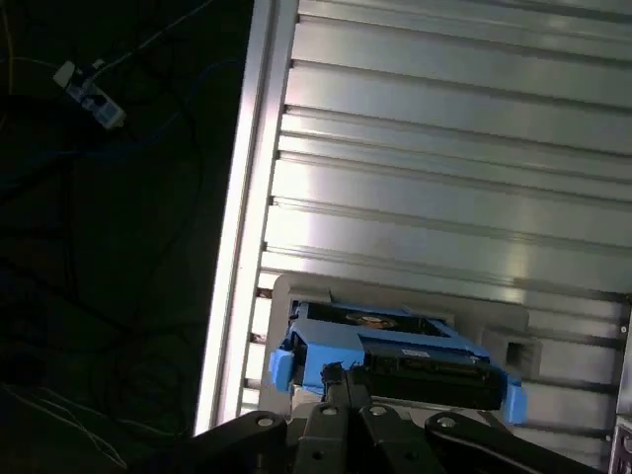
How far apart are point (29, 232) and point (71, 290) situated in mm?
207

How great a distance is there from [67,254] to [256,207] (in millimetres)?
1046

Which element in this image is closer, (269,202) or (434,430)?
(434,430)

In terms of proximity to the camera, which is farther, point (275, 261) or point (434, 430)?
point (275, 261)

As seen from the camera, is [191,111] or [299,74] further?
[191,111]

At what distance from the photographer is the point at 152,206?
1.140m

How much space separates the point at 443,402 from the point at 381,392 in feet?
0.097

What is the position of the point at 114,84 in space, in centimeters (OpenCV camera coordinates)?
(-58.9, -46.0, 113.1)

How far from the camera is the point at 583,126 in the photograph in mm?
331

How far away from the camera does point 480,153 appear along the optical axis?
1.091ft

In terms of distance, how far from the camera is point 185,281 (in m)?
1.145

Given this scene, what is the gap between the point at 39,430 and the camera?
45.45 inches

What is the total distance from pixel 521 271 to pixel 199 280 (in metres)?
0.967

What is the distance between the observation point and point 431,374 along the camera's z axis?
0.182 meters

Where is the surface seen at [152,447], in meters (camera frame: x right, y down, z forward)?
(-0.492, 0.621, 1.166)

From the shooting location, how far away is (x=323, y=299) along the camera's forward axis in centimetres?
30.0

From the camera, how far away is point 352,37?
333 mm
